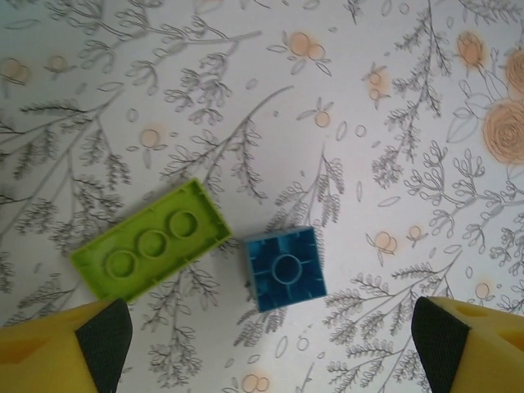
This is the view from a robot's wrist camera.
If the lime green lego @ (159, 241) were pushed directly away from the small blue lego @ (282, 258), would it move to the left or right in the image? left
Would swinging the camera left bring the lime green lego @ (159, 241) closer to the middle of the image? yes
